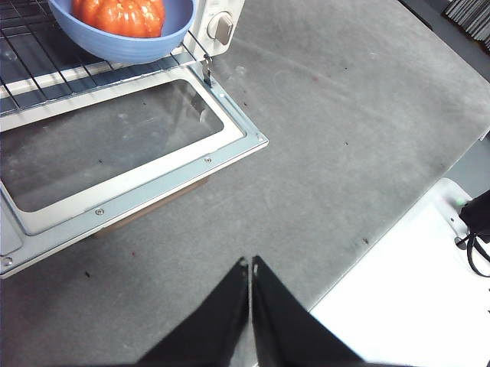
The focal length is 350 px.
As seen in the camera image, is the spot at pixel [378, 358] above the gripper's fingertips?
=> no
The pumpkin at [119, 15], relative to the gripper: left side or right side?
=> left
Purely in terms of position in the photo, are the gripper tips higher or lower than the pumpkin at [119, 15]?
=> lower
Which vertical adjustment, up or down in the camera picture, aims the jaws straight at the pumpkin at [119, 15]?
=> up
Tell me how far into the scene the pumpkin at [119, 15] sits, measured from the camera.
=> ~34.0 cm
